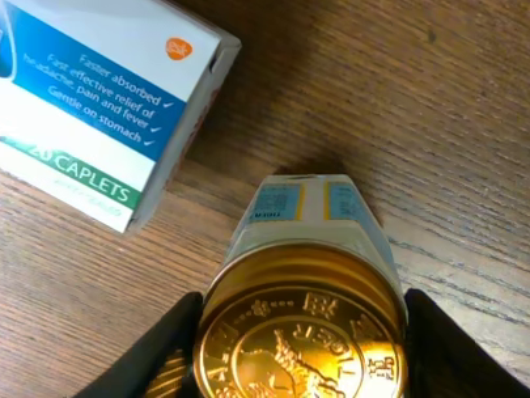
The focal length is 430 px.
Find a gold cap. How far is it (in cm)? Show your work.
Pixel: (300, 338)
Edge pixels: (202, 320), (405, 320)
Apparent size = 405 - 202 = 203 px
Actual size ≈ 3.8 cm
Depth = focal length × actual size / apparent size = 430 × 3.8 / 203 = 8.0 cm
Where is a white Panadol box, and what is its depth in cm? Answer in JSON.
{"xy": [53, 66], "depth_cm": 8.3}
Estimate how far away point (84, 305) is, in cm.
13.5
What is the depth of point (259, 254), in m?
0.08
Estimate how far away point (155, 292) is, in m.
0.13
